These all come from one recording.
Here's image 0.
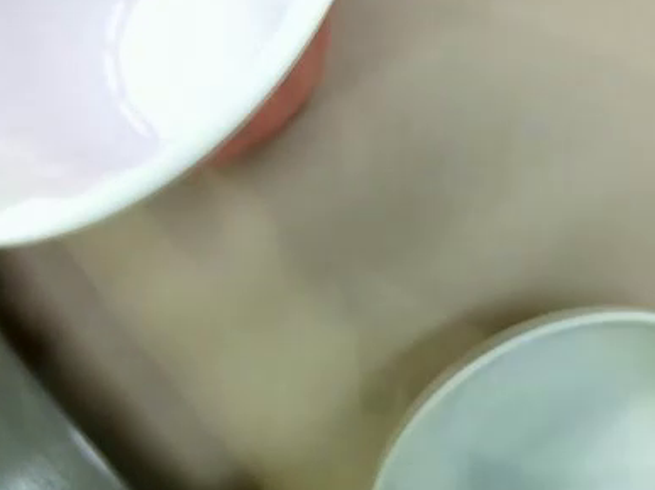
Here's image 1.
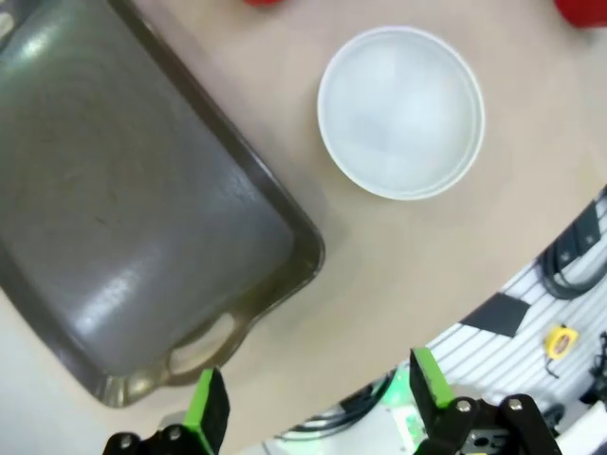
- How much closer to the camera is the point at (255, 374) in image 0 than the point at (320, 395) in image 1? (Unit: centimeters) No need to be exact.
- 13 centimetres
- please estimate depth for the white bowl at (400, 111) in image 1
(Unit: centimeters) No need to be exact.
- 24 centimetres
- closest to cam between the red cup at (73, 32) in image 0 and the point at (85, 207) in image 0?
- the point at (85, 207) in image 0
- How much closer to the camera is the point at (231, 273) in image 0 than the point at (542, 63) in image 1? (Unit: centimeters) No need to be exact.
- 6 centimetres
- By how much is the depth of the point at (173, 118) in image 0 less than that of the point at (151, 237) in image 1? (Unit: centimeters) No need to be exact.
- 9 centimetres
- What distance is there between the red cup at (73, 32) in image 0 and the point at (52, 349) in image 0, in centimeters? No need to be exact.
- 10 centimetres
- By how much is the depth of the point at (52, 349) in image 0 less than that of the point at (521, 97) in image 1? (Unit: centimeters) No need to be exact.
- 6 centimetres
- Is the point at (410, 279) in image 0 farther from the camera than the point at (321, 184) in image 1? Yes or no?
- no
